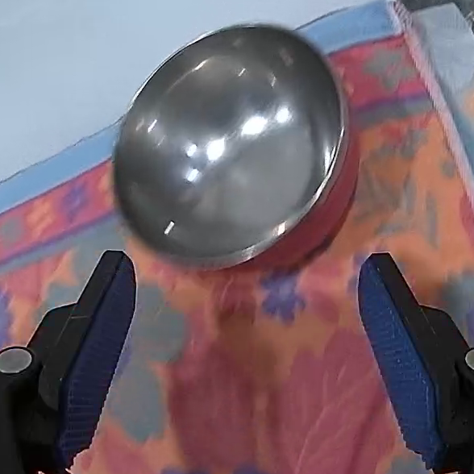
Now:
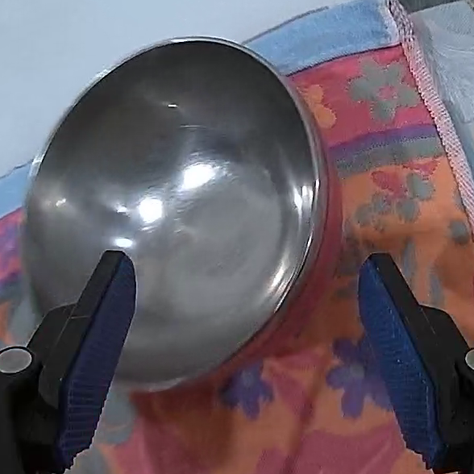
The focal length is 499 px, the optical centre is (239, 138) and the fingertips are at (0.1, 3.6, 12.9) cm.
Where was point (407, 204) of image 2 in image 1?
[407, 149]
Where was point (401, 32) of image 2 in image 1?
[402, 25]
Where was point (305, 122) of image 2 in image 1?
[337, 88]
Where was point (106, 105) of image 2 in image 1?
[177, 76]
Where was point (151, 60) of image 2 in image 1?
[215, 40]
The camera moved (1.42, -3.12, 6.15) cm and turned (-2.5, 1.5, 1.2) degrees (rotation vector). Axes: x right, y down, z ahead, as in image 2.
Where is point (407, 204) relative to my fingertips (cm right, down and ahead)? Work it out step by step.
In image 1: (407, 149)
Lens distortion: small
Corrected for the turn = (407, 149) rotated by (2.5, -1.5, -1.2) degrees = (393, 124)
Shift in y = 124 − 204 = -80 px
Pixels from centre = 124 − 138 = -14 px
Depth = (focal length × move down − pixels from centre × move ahead) / shift = (499 × (-3.12) − (-14) × 6.15) / (-80) = (-1556.88 − (-86.1)) / (-80) = -1470.78 / (-80) = 18.4 cm
Right of the camera ≈ 6.5 cm
Down from the camera ≈ 2.5 cm
Offset = (right, down, depth) − fingertips = (6.5, 2.5, 18.4) − (0.1, 3.6, 12.9) = (6.4, -1.1, 5.5) cm
Is that point where the fingertips would close? no
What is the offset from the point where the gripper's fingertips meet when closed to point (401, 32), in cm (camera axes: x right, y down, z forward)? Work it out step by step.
In image 1: (402, 25)
Lens distortion: too large to triangulate
Depth ≈ 19.2 cm
Right of the camera ≈ 6.6 cm
Down from the camera ≈ -4.3 cm
Offset = (right, down, depth) − fingertips = (6.6, -4.3, 19.2) − (0.1, 3.6, 12.9) = (6.5, -7.9, 6.3) cm
Is that point where the fingertips would close? no
